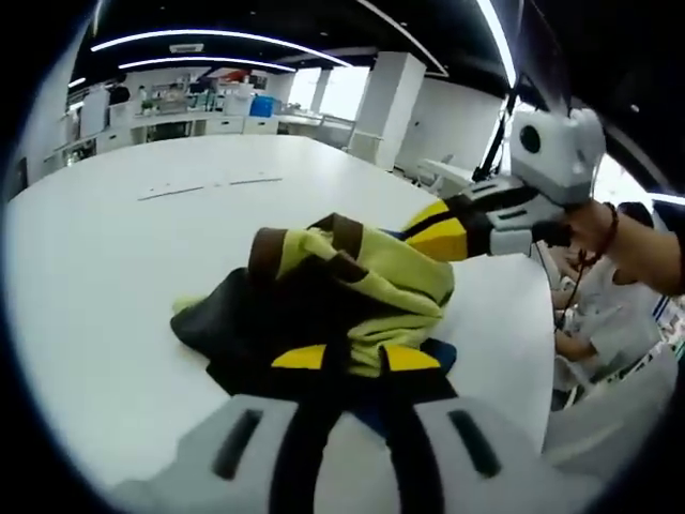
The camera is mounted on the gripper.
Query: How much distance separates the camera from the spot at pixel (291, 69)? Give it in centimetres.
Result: 533.3 cm.
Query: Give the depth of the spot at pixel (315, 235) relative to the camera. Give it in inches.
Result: 4.9 in.
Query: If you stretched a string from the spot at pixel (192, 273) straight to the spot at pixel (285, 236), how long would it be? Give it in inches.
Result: 5.3 in.
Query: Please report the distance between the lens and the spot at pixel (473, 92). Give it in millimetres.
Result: 3487 mm.
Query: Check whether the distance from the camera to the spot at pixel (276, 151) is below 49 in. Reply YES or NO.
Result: YES.
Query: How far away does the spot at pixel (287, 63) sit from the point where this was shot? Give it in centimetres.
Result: 501.6 cm.
